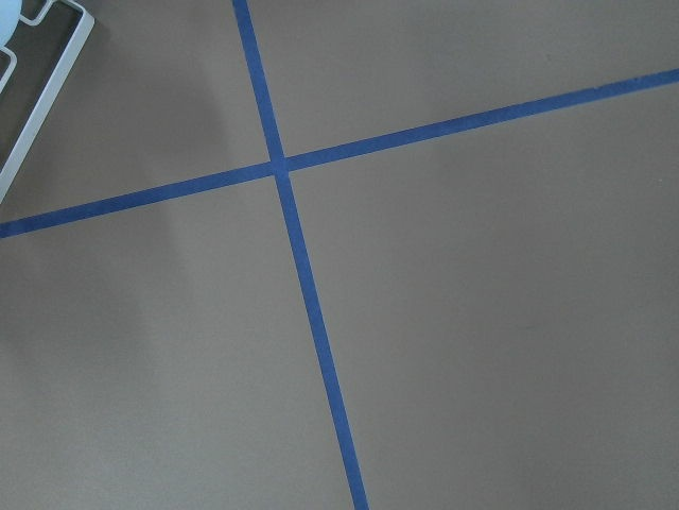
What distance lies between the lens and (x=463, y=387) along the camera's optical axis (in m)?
0.358

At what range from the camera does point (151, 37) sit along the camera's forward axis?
1.110ft

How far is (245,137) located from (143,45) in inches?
3.66

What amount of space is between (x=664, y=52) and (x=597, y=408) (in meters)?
0.265

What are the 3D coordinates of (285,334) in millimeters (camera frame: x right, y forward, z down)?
(-38, 350, 54)

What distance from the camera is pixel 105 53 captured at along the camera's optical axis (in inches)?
13.27

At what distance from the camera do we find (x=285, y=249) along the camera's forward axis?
34.8cm

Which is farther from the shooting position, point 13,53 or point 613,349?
point 613,349

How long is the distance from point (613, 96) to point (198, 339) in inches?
13.59

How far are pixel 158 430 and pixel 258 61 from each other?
0.268m

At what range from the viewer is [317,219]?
34.9 centimetres

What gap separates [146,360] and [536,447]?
11.34 inches

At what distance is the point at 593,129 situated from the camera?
14.05 inches

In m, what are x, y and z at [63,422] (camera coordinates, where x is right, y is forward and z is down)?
(-0.194, 0.344, 0.115)

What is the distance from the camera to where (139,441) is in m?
0.347

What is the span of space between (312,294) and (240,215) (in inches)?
2.97

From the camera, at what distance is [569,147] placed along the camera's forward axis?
356mm

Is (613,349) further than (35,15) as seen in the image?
Yes

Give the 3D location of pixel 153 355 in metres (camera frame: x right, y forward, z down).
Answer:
(-0.131, 0.346, 0.068)

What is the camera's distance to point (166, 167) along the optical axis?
34.2 cm
